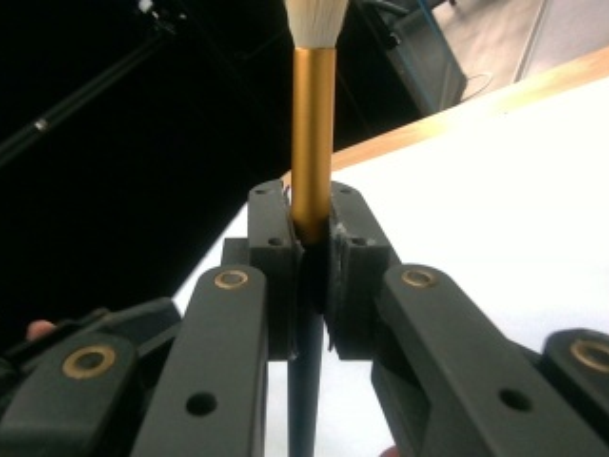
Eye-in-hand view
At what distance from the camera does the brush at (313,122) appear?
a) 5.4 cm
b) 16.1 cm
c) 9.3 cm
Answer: c) 9.3 cm
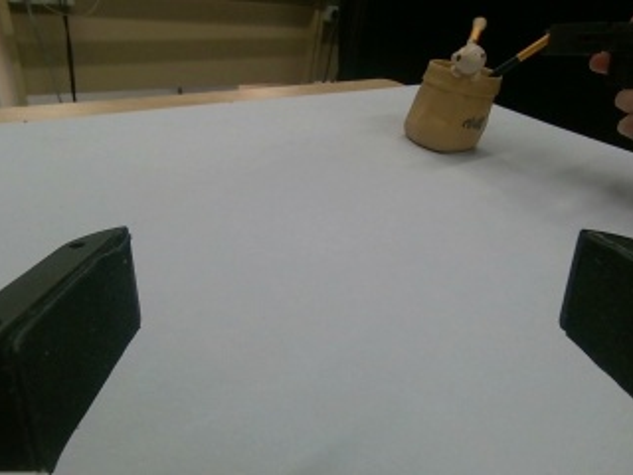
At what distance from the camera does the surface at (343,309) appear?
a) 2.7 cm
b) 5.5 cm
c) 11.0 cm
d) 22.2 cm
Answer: d) 22.2 cm
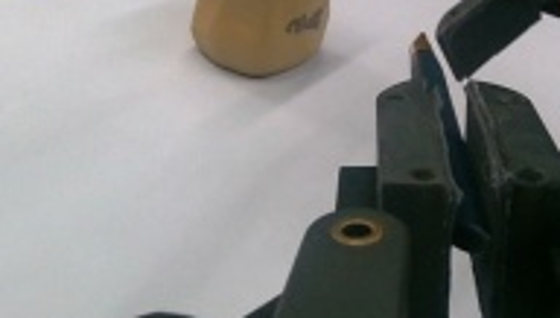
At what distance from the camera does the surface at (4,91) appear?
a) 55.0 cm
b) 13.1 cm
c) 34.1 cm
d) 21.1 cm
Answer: c) 34.1 cm
